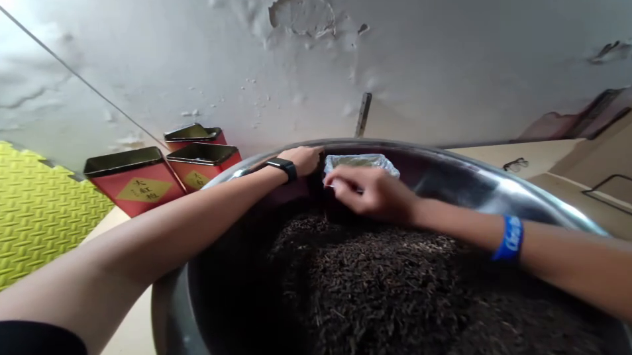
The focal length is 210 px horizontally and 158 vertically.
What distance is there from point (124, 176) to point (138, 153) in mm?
112

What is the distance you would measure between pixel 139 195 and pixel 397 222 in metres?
0.545

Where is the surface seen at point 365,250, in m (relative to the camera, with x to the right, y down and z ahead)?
(0.076, 0.146, 0.332)

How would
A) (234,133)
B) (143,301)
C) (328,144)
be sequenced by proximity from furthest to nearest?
(234,133) > (328,144) > (143,301)

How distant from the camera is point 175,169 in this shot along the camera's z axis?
1.605 feet

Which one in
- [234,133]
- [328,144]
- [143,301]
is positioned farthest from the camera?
[234,133]

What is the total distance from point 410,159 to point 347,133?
0.288 metres

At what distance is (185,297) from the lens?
0.726ft

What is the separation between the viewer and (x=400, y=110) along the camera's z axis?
0.713m

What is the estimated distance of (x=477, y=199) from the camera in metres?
0.428

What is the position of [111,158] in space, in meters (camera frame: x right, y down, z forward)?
(-0.482, -0.062, 0.499)

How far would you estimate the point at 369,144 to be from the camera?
516 millimetres

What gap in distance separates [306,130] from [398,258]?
556 millimetres

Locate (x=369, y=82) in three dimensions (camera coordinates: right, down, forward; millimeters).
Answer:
(167, -389, 605)

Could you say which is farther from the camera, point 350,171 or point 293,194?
point 293,194

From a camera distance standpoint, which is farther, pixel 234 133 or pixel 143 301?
pixel 234 133

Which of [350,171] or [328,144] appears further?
[328,144]

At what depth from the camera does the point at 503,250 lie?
0.200m

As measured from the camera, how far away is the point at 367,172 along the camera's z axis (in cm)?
23.9

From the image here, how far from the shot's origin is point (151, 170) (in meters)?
0.458

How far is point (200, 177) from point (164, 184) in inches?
3.34

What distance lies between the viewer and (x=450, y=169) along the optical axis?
448 millimetres

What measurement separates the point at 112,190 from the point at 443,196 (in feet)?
2.410
